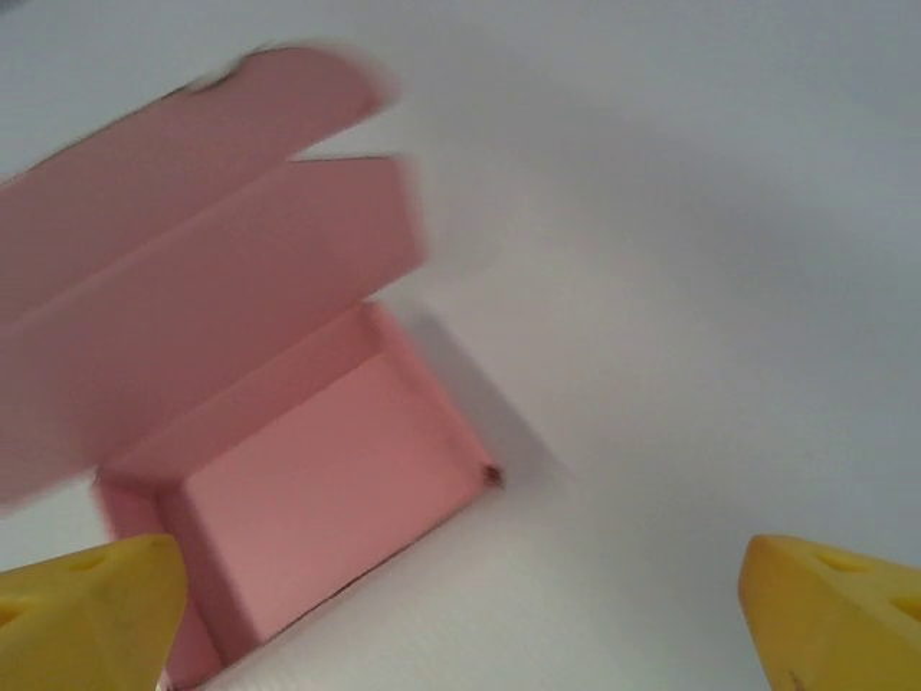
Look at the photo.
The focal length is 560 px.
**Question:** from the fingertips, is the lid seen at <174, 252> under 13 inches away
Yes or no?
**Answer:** Yes

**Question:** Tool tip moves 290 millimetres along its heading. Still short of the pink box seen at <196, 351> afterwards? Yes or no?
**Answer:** No

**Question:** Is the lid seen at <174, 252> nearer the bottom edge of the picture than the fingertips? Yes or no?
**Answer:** No

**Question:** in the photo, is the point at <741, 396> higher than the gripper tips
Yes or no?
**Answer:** Yes

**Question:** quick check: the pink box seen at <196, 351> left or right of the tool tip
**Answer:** left

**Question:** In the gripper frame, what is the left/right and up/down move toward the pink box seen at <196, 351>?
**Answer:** Left by 4.2 inches, then down by 1.1 inches

